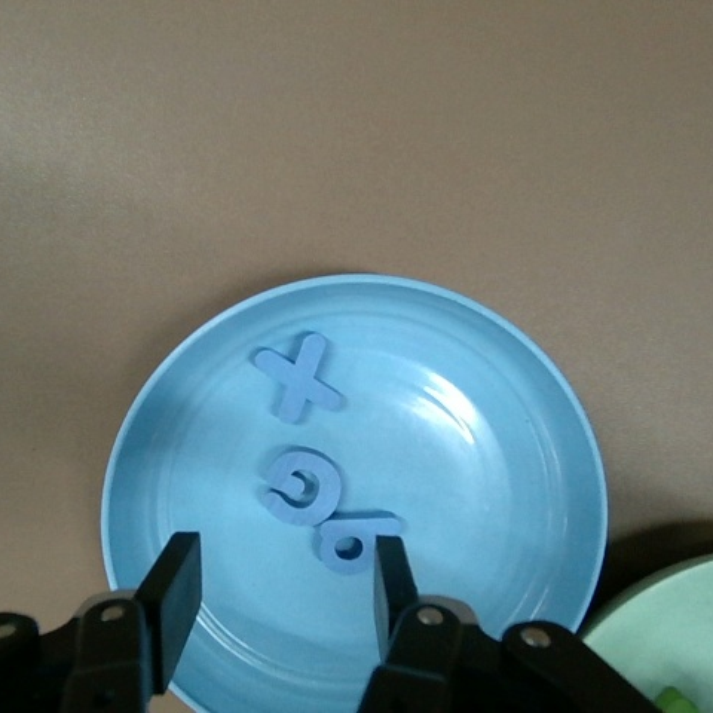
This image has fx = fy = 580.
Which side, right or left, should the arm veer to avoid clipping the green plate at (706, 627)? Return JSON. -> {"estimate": "left"}
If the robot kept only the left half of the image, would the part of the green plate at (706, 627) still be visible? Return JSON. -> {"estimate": "no"}
